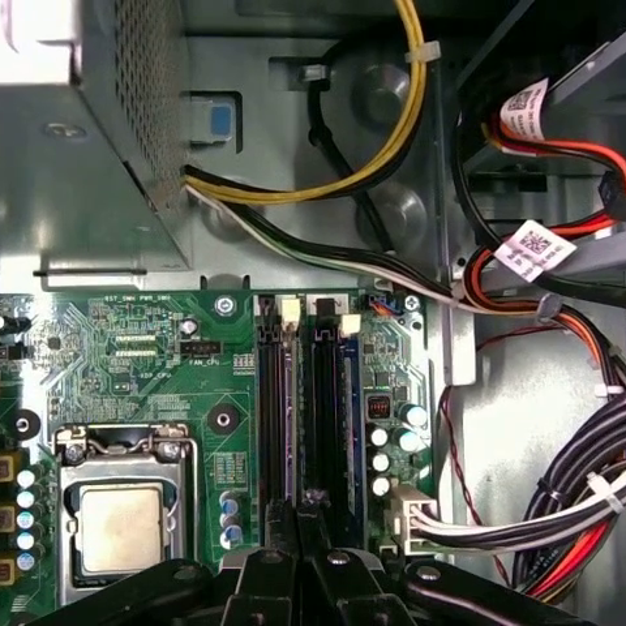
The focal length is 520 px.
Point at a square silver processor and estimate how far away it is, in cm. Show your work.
Position in the image: (121, 515)
Edges: (79, 531), (164, 527)
Size in pixels = sqrt((164 - 79)^2 + (531 - 527)^2) = 85 px
True size: about 3.1 cm
Distance from the camera = focal length * true size / size in pixels = 520 * 3.1 / 85 = 19.0 cm
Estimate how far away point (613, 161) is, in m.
0.133
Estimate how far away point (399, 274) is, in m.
0.198
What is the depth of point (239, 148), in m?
0.215
